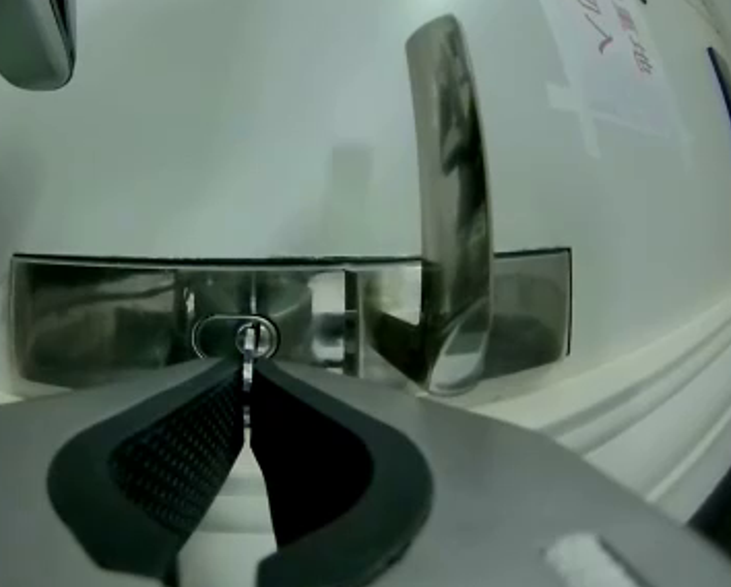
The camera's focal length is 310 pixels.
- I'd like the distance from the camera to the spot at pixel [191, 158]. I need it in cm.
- 12.3 cm
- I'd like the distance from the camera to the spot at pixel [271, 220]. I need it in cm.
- 14.0 cm
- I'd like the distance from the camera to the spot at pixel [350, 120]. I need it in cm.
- 14.8 cm
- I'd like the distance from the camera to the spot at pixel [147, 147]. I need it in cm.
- 11.5 cm
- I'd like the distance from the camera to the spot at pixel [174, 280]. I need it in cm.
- 12.2 cm
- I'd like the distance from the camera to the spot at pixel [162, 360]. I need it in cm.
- 12.5 cm
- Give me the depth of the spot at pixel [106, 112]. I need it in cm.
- 10.3 cm
